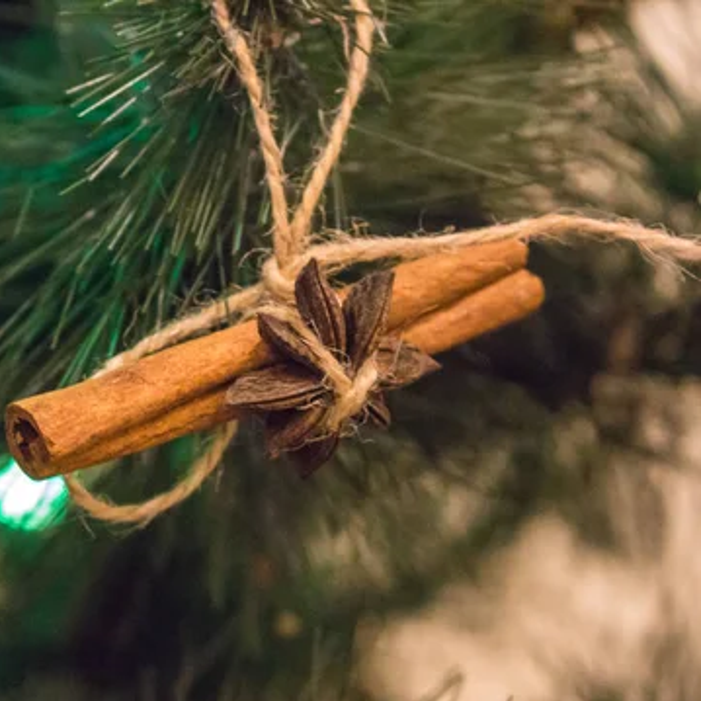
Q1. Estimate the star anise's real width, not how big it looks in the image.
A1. approx. 29 mm

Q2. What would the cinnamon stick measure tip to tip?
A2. approx. 76 mm

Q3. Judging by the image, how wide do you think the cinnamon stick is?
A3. approx. 12 mm

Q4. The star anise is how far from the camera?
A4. approx. 225 mm

